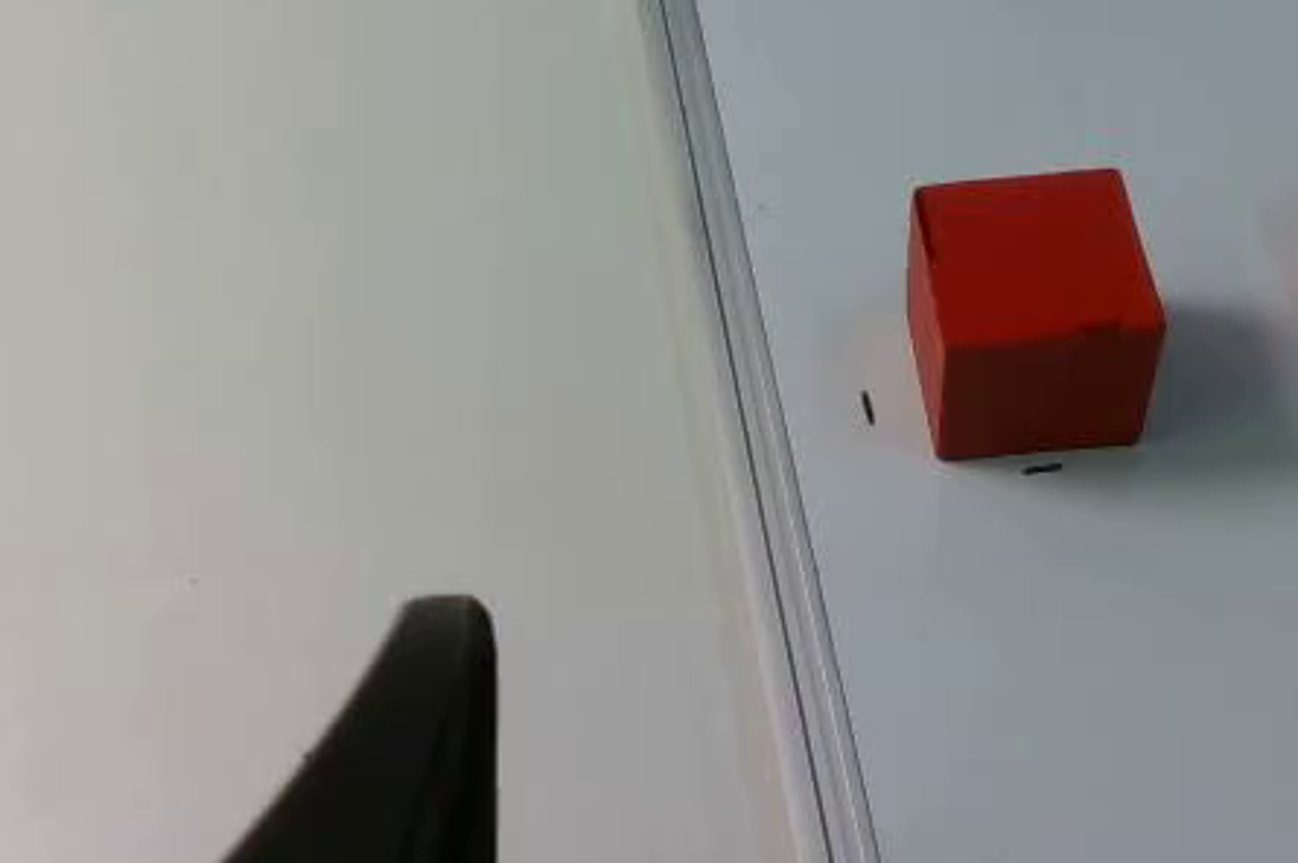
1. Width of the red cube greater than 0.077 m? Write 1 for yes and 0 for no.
0
